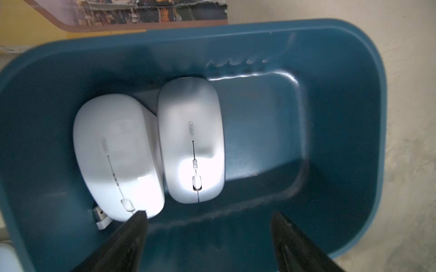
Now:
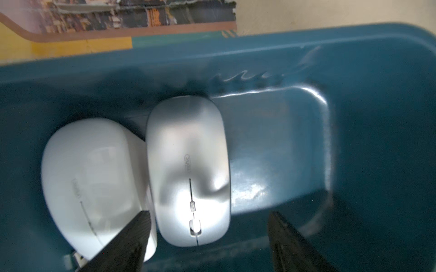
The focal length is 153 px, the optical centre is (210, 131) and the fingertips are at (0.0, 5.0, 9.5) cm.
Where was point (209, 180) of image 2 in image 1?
[208, 143]
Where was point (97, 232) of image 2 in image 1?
[119, 183]
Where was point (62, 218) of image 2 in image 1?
[89, 173]
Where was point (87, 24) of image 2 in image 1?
[112, 19]
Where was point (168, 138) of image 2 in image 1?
[175, 109]
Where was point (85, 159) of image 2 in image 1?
[110, 124]
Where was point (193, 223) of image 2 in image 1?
[195, 179]
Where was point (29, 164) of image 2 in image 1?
[64, 128]
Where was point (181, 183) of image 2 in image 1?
[186, 145]
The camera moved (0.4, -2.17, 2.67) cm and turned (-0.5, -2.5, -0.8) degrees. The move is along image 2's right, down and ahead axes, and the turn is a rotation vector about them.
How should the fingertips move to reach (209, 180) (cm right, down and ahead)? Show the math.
Match in image 1: (208, 143)
Lens distortion: small
Corrected for the turn = (208, 143) rotated by (0.5, 2.5, 0.8) degrees = (215, 142)
Parallax in y = 142 - 180 = -38 px
Pixels from centre = 142 - 131 = 11 px
Depth = (focal length × move down - pixels from centre × move ahead) / parallax = (153 × (-2.17) - 11 × 2.67) / (-38) = (-332.01 - 29.37) / (-38) = -361.38 / (-38) = 9.5 cm
Right of the camera ≈ -0.1 cm
Down from the camera ≈ 2.8 cm
From the fingertips = (right, down, depth) - fingertips = (-0.1, 2.8, 9.5) - (0.0, 5.0, 9.5) = (-0.1, -2.2, 0.0) cm
Between the fingers? no
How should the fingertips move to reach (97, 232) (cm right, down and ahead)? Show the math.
Match in image 1: (119, 183)
Lens distortion: small
Corrected for the turn = (119, 183) rotated by (0.5, 2.5, 0.8) degrees = (127, 179)
Parallax in y = 179 - 232 = -53 px
Pixels from centre = 179 - 131 = 48 px
Depth = (focal length × move down - pixels from centre × move ahead) / parallax = (153 × (-2.17) - 48 × 2.67) / (-53) = (-332.01 - 128.16) / (-53) = -460.17 / (-53) = 8.7 cm
Right of the camera ≈ -6.4 cm
Down from the camera ≈ 5.4 cm
From the fingertips = (right, down, depth) - fingertips = (-6.4, 5.4, 8.7) - (0.0, 5.0, 9.5) = (-6.4, 0.4, -0.8) cm
Between the fingers? no
